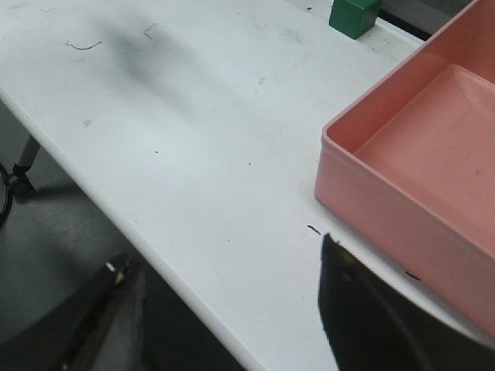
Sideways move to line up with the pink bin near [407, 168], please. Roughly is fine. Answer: 20 cm to the right
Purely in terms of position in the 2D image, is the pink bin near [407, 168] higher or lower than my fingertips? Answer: higher
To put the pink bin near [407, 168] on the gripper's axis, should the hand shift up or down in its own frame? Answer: down
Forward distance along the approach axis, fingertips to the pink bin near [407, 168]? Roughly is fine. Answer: 33 cm
